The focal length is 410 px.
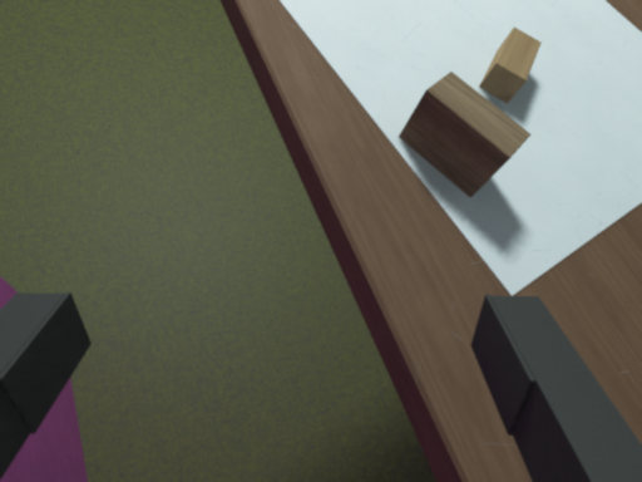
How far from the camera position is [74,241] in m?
0.969

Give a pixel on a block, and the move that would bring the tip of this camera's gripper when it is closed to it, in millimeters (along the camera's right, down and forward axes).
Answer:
(462, 133), offset (98, -87, 140)

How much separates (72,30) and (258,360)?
1.163m

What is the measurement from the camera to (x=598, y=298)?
0.866 ft

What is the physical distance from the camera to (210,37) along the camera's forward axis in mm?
1405

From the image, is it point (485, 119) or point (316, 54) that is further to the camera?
point (316, 54)

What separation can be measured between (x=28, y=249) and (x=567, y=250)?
1062 millimetres

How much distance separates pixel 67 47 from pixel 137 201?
1.933 ft

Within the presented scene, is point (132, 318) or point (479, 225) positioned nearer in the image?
point (479, 225)

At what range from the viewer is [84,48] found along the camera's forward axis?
4.095 ft

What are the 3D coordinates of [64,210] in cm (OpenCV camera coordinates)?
(-62.4, -7.5, 99.8)

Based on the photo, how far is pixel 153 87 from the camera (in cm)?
124.3

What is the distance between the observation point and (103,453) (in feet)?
2.602

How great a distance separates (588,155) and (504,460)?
0.832ft

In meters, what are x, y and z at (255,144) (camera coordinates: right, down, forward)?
(-0.198, -0.289, 1.236)

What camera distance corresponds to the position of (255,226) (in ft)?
3.629

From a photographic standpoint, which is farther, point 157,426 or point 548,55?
point 157,426

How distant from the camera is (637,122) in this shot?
37.3 centimetres
